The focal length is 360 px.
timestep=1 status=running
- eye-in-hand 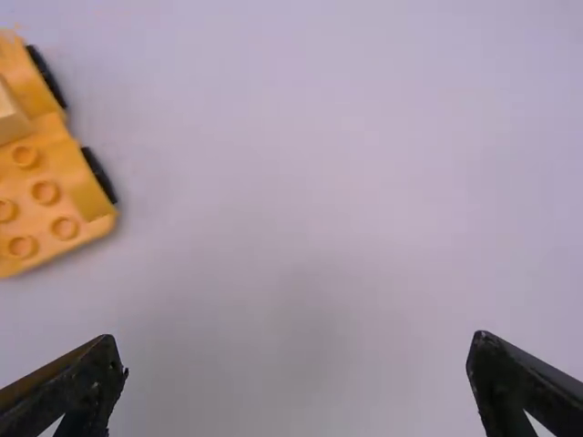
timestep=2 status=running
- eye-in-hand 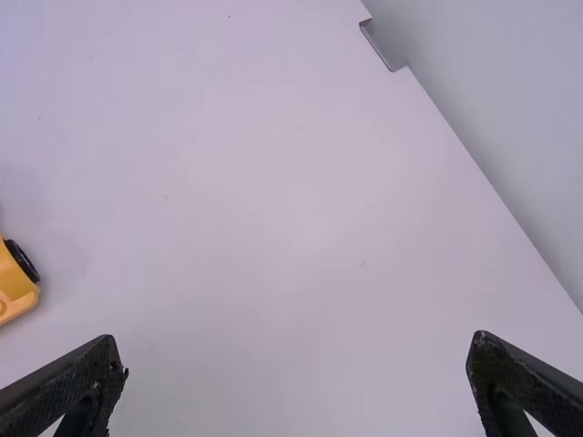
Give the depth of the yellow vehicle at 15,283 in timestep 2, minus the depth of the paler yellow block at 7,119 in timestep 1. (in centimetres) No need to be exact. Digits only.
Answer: 5
